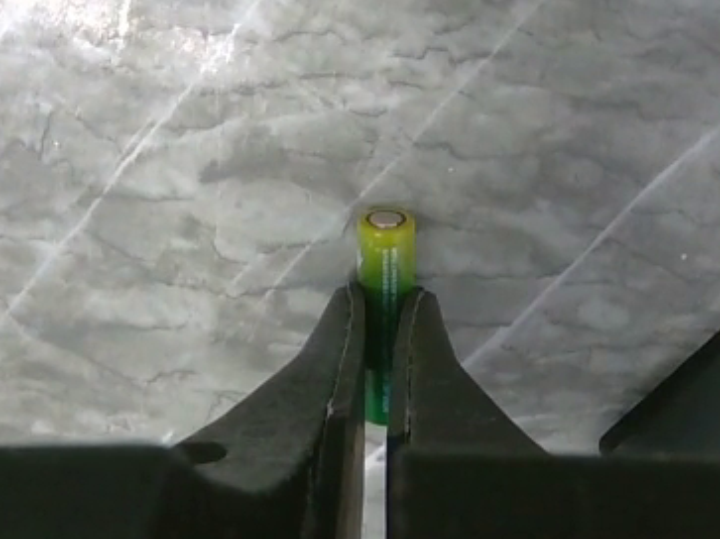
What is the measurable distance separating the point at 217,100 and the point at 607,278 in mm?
80

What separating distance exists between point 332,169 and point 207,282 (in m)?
0.034

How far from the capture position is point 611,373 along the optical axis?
15.9cm

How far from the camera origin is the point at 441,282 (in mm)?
150

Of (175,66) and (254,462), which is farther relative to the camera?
(175,66)

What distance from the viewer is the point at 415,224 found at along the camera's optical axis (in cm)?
14.4

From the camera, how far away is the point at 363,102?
133mm

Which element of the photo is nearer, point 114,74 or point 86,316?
point 114,74

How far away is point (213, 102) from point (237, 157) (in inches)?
0.42

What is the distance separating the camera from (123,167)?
142mm

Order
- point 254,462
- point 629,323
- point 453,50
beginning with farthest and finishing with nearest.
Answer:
point 629,323 → point 453,50 → point 254,462

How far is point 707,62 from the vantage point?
0.413ft

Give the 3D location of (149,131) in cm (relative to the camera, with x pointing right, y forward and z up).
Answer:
(-3.7, 13.8, 2.4)

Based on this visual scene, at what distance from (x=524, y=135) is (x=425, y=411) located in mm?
65

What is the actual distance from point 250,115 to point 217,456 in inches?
3.02

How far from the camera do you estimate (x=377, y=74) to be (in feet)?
0.428

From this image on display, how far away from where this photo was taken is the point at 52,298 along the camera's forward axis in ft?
0.514

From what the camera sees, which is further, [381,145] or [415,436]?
[381,145]

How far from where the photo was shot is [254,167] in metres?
0.140

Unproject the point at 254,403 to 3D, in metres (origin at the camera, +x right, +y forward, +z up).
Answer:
(-0.012, 0.092, -0.015)

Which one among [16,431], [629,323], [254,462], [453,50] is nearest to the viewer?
[254,462]

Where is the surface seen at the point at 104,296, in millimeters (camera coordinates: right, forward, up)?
(-49, 156, -5)

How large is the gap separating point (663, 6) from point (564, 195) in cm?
3.7
